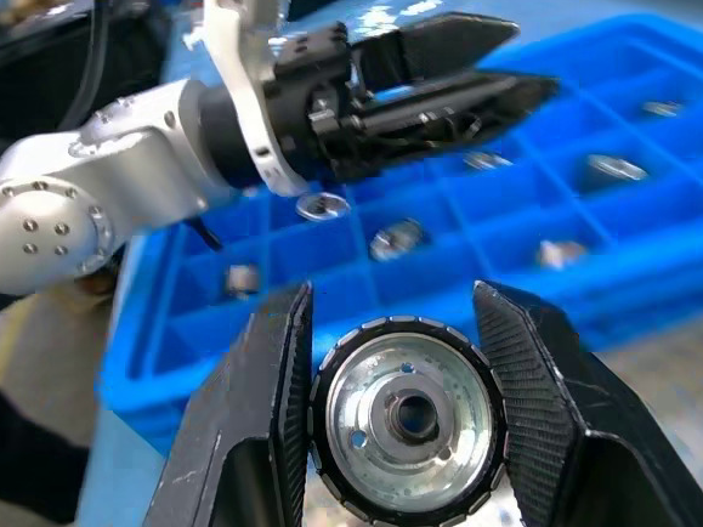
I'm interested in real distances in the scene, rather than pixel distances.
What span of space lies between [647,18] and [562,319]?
1.014ft

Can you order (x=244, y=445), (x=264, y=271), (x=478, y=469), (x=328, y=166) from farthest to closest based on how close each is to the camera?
(x=264, y=271), (x=328, y=166), (x=478, y=469), (x=244, y=445)

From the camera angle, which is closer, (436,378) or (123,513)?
(436,378)

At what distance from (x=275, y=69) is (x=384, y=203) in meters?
0.096

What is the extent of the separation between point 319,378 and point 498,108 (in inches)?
5.00

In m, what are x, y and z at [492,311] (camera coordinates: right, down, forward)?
(0.027, 0.009, 0.093)

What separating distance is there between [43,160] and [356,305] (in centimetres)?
15.0

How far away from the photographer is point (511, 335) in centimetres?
8.3

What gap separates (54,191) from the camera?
192 mm

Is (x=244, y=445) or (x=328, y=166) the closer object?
(x=244, y=445)

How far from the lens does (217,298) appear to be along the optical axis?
25.3 cm

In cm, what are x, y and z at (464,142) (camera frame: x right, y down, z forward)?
(4.2, -4.5, 18.0)

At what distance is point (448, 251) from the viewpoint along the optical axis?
0.225 meters

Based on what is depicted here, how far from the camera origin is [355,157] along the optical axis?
187mm

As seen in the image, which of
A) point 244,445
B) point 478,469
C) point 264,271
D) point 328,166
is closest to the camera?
point 244,445

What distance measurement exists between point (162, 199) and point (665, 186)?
0.741 feet

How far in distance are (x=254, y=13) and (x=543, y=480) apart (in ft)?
0.567

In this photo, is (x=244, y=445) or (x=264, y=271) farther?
(x=264, y=271)

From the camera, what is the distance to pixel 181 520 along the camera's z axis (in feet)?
0.179

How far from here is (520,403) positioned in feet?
0.255

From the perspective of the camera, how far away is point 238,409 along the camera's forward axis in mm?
65

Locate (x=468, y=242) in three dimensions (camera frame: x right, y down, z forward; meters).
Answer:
(0.055, -0.010, 0.225)

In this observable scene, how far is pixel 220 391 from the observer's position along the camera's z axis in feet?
0.224
